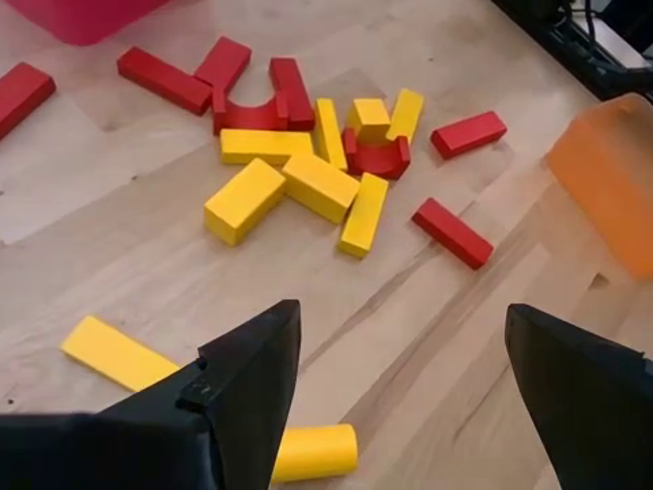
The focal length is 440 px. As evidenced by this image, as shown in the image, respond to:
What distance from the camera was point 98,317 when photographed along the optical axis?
0.30 meters

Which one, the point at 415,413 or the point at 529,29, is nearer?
the point at 415,413

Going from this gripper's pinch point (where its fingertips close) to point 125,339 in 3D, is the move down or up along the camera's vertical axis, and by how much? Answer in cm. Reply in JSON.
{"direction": "down", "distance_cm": 3.9}

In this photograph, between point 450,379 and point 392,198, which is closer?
point 450,379

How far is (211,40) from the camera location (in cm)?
43.0

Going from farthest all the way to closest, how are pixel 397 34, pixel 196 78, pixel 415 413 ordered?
pixel 397 34, pixel 196 78, pixel 415 413

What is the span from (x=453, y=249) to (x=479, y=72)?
258 mm

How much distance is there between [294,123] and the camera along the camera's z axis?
1.296 ft

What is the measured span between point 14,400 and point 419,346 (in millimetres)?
267

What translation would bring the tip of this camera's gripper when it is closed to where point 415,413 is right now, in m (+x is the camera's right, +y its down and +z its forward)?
(0.048, 0.105, 0.213)

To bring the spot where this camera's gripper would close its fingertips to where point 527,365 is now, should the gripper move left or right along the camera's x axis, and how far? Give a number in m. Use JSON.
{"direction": "right", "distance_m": 0.024}

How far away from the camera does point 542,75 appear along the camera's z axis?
0.55 meters

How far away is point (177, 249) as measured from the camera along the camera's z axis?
0.33 meters

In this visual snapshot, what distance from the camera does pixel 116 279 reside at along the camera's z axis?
1.023 ft

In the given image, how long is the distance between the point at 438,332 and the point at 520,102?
324 mm

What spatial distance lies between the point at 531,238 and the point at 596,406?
39.3 centimetres

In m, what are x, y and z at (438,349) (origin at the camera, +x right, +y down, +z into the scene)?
(0.091, 0.084, 0.347)

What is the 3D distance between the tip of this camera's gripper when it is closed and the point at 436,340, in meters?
0.26

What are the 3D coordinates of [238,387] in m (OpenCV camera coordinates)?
(-0.014, 0.022, 0.070)

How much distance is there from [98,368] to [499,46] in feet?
1.85

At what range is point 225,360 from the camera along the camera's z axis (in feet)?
0.25

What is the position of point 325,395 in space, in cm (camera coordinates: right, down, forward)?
(0.0, 10.6, 31.1)

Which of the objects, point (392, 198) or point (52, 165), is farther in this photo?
point (392, 198)

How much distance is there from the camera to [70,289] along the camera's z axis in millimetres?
302

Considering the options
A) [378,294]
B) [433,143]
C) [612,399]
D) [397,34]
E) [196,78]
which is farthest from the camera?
[397,34]

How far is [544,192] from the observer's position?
0.46m

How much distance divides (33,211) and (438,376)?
316 millimetres
